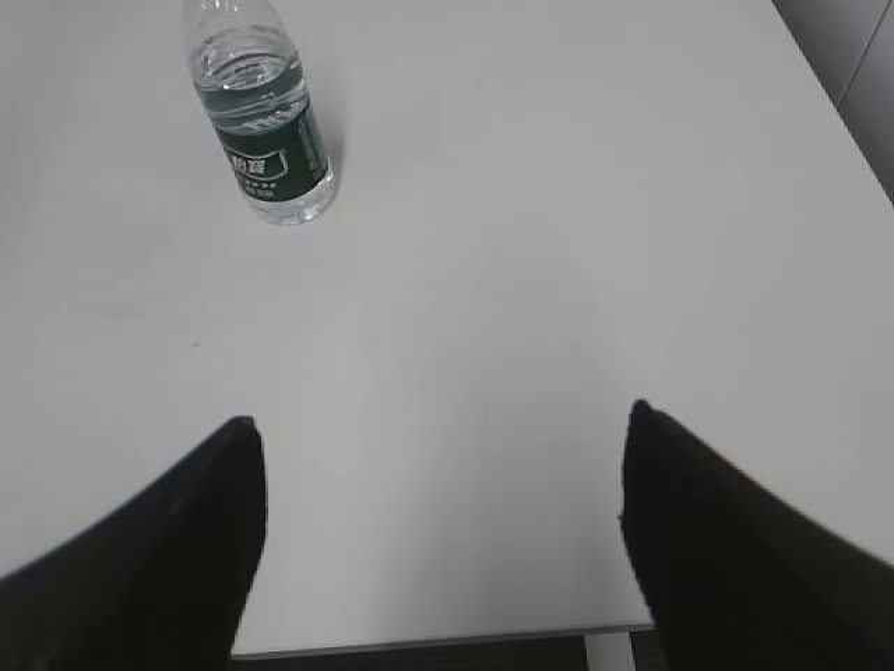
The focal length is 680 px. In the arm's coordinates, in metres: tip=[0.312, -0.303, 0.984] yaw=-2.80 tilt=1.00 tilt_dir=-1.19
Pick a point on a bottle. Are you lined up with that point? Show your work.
Bottle: pixel (263, 118)
Spot straight below the gripper: (464, 631)
Gap right in the picture ≈ -0.101 m
Gap up in the picture ≈ 0.246 m
Picture right, in the arm's axes = (cos(yaw), sin(yaw)) = (cos(-2.80), sin(-2.80)) = (-0.942, -0.335)
Picture up, in the arm's axes = (-sin(yaw), cos(yaw)) = (0.335, -0.942)
Move = gap right · picture right + gap up · picture up = -0.101 · (-0.942, -0.335) + 0.246 · (0.335, -0.942) = (0.178, -0.198) m
Goal = tip + move = (0.312, -0.303) + (0.178, -0.198) = (0.490, -0.501) m
Length of the move = √(0.178² + (-0.198)²) = 0.266 m
Lined up (within 0.02 m)? 0.266 ≥ 0.02, so no
